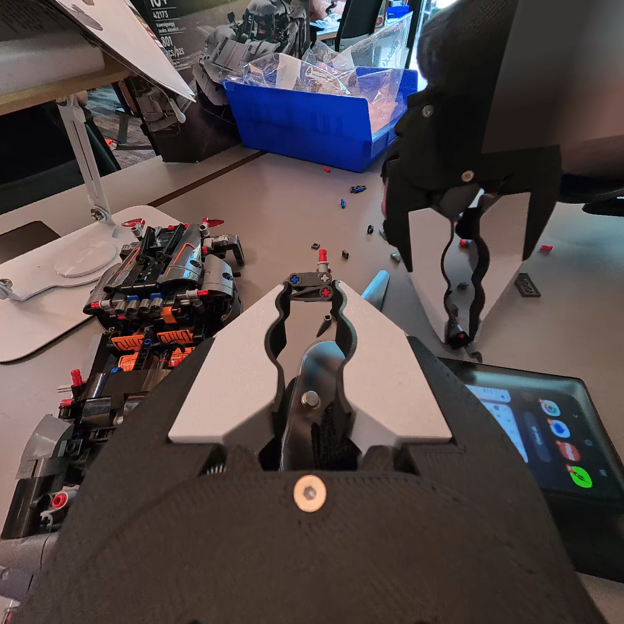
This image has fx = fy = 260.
**Question:** Next: depth of point (162, 246) minus depth of point (500, 251). In cm, please. A rough figure will do.
**Answer:** About 7 cm further away.

**Question:** Next: depth of point (271, 36) minus depth of point (398, 202). In cm, please. A rough figure will do.
**Answer:** About 34 cm further away.

**Question:** Next: depth of point (278, 188) minus depth of point (1, 376). In cm, please. A rough figure will do.
**Answer:** About 20 cm further away.

**Question:** Determine the distance from point (47, 28) to point (1, 376). In cm, please. A rough figure will do.
**Answer:** approx 28 cm

**Question:** Could you tell me how far apart point (271, 36) and point (500, 251) really are in cm? A rough figure will do.
**Answer:** I get 63 cm.

**Question:** please estimate depth for point (47, 28)
In cm, please. A rough figure will do.
**Answer:** 20 cm, roughly.

